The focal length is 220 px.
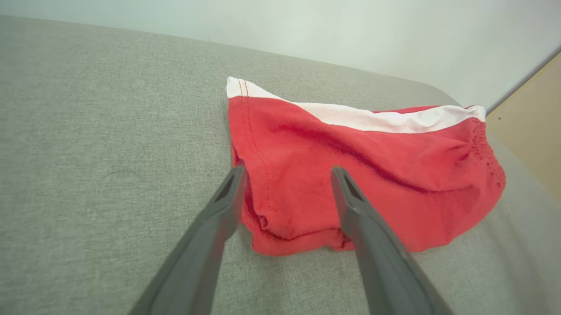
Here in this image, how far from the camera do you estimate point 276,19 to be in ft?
1.60

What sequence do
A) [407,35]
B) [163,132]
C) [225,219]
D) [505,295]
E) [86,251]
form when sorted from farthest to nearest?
[407,35], [505,295], [163,132], [86,251], [225,219]

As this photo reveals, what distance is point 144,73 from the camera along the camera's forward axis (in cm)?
21.0

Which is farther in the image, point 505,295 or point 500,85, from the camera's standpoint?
point 500,85

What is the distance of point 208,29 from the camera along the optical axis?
1.519 feet

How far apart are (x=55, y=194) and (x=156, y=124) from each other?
0.08 meters

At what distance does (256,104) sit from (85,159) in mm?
129

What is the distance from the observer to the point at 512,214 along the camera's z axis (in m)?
0.28

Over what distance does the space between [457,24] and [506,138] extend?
763 mm

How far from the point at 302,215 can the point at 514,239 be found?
1.013 feet

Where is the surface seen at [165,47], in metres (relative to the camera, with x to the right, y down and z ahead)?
(-0.140, -0.135, 0.258)

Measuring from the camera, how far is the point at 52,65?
7.13 inches

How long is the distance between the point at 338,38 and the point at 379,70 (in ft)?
0.65

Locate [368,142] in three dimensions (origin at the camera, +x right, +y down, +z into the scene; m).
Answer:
(0.083, -0.014, 0.199)

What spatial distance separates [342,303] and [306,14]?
1.848 feet

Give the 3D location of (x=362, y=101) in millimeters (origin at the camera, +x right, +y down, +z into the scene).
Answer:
(126, -86, 328)

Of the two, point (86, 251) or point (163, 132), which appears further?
point (163, 132)

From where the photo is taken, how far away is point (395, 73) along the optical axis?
2.323 feet

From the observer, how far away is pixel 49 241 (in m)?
0.10

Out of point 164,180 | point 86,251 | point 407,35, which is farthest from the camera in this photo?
point 407,35

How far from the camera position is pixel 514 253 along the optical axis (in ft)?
0.76

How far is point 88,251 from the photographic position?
10.8 centimetres
